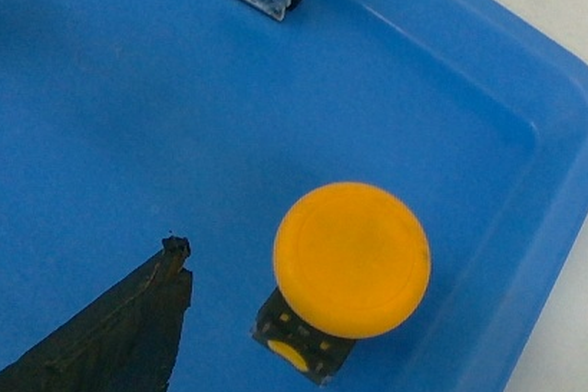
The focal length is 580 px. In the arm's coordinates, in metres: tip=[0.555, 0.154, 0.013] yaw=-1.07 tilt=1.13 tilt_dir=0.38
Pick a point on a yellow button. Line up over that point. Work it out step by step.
Yellow button: at (349, 270)
Where the gripper would land: (372, 323)
Gap right in the picture ≈ -0.005 m
Gap up in the picture ≈ 0.011 m
Picture right, in the arm's axes = (cos(yaw), sin(yaw)) = (cos(-1.07), sin(-1.07)) = (0.480, -0.877)
Picture up, in the arm's axes = (-sin(yaw), cos(yaw)) = (0.877, 0.480)
Move = gap right × picture right + gap up × picture up = -0.005 × (0.480, -0.877) + 0.011 × (0.877, 0.480) = (0.007, 0.010) m
New position = tip + move = (0.555, 0.154) + (0.007, 0.010) = (0.562, 0.164) m
Length of the move = √(0.007² + 0.010²) = 0.012 m
Lined up before the move (within 0.02 m)? 0.012 < 0.02, so yes
